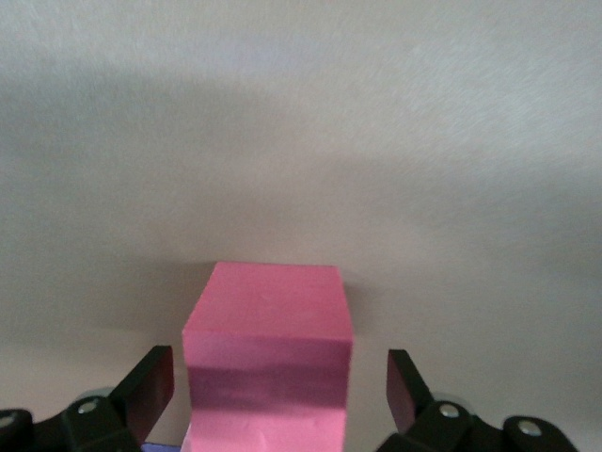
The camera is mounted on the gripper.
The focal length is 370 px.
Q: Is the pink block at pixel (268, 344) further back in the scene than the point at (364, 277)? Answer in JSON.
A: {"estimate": false}
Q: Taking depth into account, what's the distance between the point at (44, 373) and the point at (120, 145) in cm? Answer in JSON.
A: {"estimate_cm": 13.5}
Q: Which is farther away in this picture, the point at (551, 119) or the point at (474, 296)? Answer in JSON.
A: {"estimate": "point at (474, 296)"}
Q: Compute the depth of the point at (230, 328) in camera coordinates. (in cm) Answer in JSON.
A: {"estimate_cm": 12.5}
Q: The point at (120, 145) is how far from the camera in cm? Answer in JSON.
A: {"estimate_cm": 15.9}
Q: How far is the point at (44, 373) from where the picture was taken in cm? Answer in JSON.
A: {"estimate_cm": 19.6}
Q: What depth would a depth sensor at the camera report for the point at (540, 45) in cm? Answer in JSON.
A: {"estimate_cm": 14.9}
